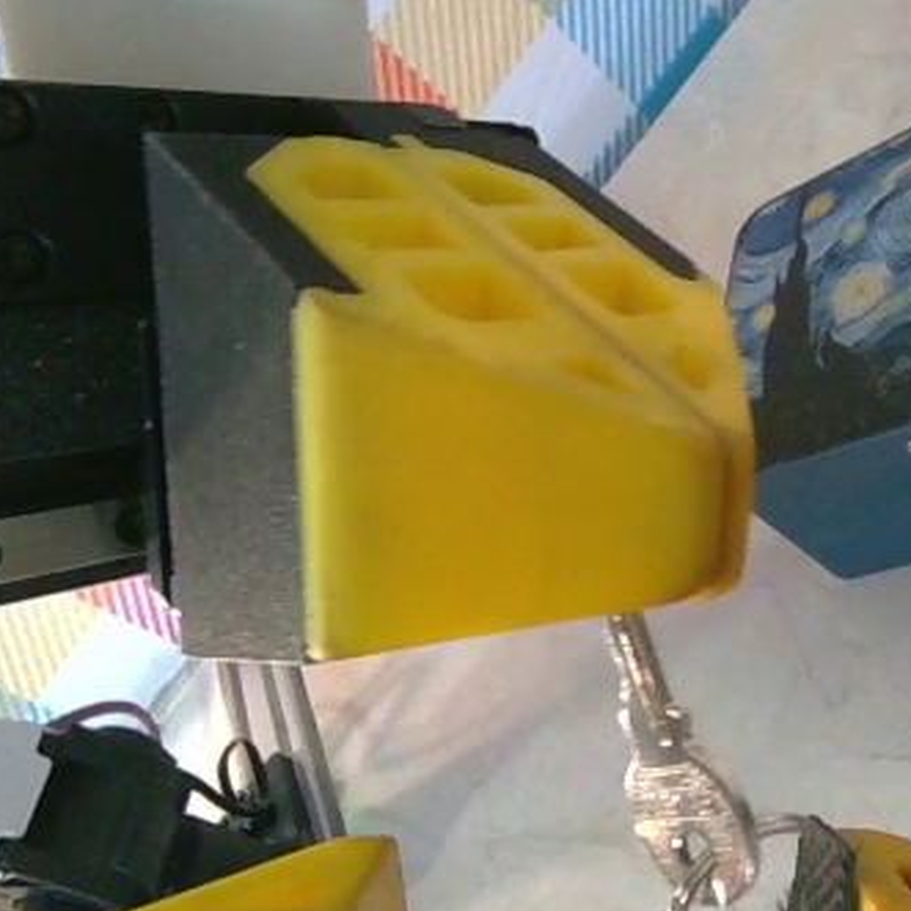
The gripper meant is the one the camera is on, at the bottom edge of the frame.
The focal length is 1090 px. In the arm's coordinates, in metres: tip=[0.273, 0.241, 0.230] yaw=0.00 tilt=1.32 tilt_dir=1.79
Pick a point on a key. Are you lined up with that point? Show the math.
Key: pixel (670, 772)
Spot straight below the gripper: right of the picture
Offset right in the picture ~ 0.002 m
Offset up in the picture ~ 0.014 m
Picture right, in the arm's axes = (cos(yaw), sin(yaw)) = (cos(0.00), sin(0.00)) = (1.000, 0.000)
Picture up, in the arm's axes = (-sin(yaw), cos(yaw)) = (0.000, 1.000)
Move = offset right * picture right + offset up * picture up = 0.002 * (1.000, 0.000) + 0.014 * (0.000, 1.000) = (0.002, 0.014) m
Target = tip + move = (0.273, 0.241) + (0.002, 0.014) = (0.275, 0.255) m
Distance to move = sqrt(0.002**2 + 0.014**2) = 0.014 m
Lined up (within 0.02 m)? 0.014 < 0.02, so yes
